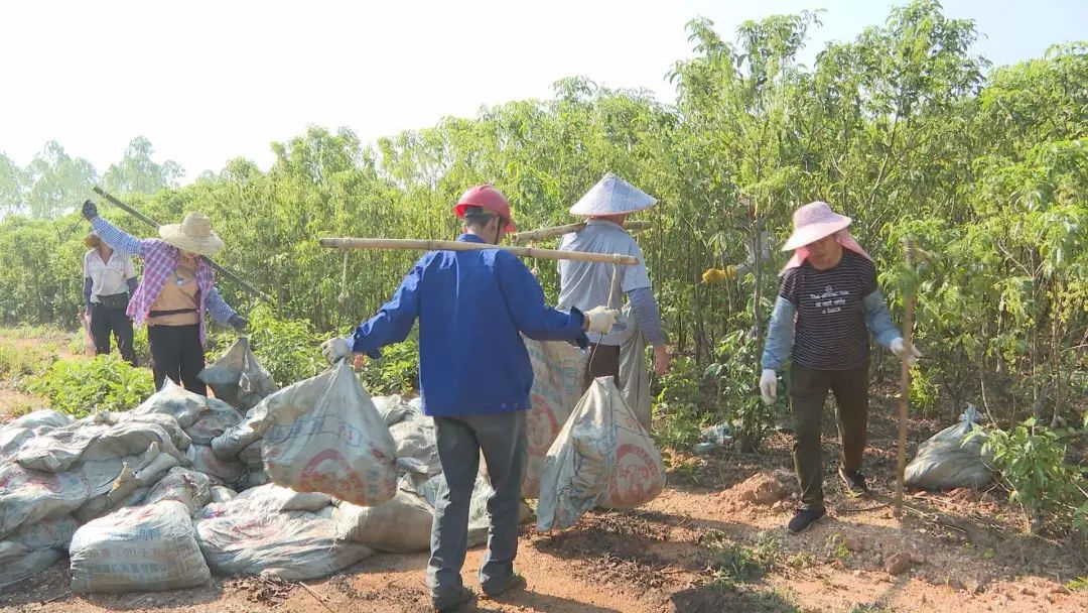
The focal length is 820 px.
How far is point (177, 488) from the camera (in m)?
3.994
